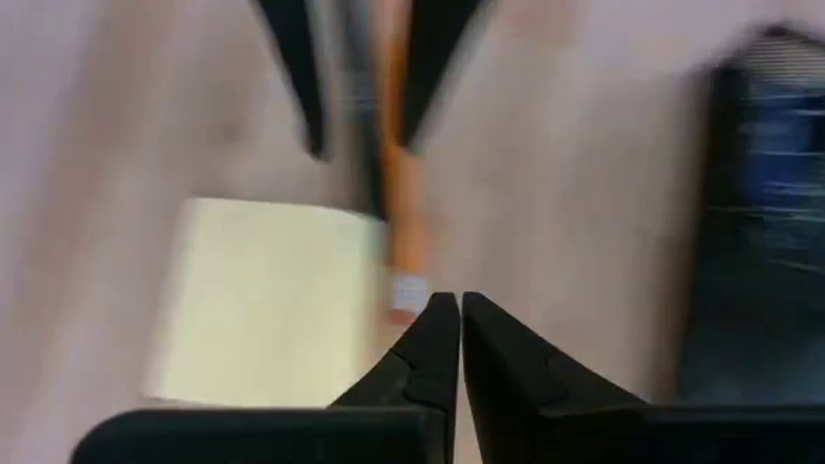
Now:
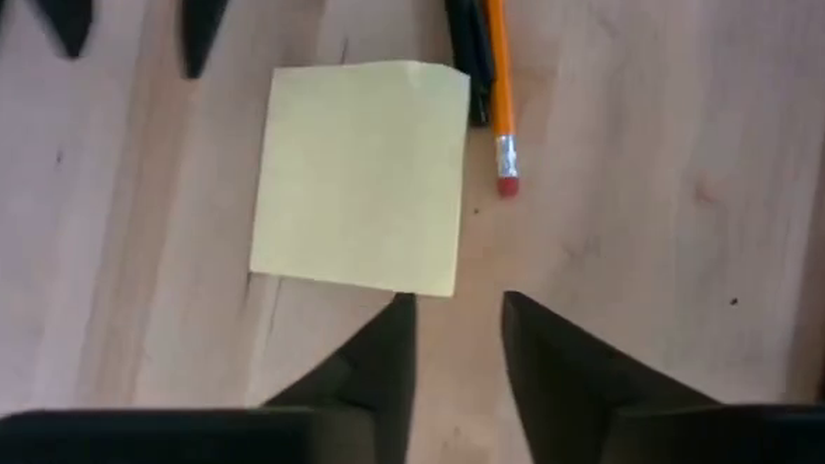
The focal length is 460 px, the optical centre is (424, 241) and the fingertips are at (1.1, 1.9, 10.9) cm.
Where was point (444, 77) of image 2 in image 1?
[351, 222]
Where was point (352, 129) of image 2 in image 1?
[263, 262]
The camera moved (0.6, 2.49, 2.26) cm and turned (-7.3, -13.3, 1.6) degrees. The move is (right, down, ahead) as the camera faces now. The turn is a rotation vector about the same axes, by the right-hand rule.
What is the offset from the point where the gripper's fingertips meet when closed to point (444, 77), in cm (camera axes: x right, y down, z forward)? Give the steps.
In image 1: (351, 222)
Lens distortion: small
With the camera's turn undone = (351, 222) rotated by (7.3, 13.3, -1.6) degrees = (457, 163)
Shift in y = 163 − 77 = 86 px
Pixels from centre = 163 − 241 = -78 px
Depth = (focal length × move down − pixels from centre × move ahead) / shift = (460 × 2.49 − (-78) × 2.26) / 86 = (1145.4 − (-176.28)) / 86 = 1321.68 / 86 = 15.4 cm
Right of the camera = (x − centre x) × depth / focal length = (444 − 424) × 15.4 / 460 = 0.7 cm
Down from the camera = (y − centre y) × depth / focal length = (77 − 241) × 15.4 / 460 = -5.5 cm
Offset = (right, down, depth) − fingertips = (0.7, -5.5, 15.4) − (1.1, 1.9, 10.9) = (-0.4, -7.4, 4.5) cm
Between the fingers? no
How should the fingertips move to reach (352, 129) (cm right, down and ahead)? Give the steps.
In image 1: (263, 262)
Lens distortion: small
With the camera's turn undone = (263, 262) rotated by (7.3, 13.3, -1.6) degrees = (375, 206)
Shift in y = 206 − 129 = 77 px
Pixels from centre = 206 − 241 = -35 px
Depth = (focal length × move down − pixels from centre × move ahead) / shift = (460 × 2.49 − (-35) × 2.26) / 77 = (1145.4 − (-79.1)) / 77 = 1224.5 / 77 = 15.9 cm
Right of the camera = (x − centre x) × depth / focal length = (352 − 424) × 15.9 / 460 = -2.5 cm
Down from the camera = (y − centre y) × depth / focal length = (129 − 241) × 15.9 / 460 = -3.9 cm
Offset = (right, down, depth) − fingertips = (-2.5, -3.9, 15.9) − (1.1, 1.9, 10.9) = (-3.6, -5.8, 5.0) cm
Between the fingers? no
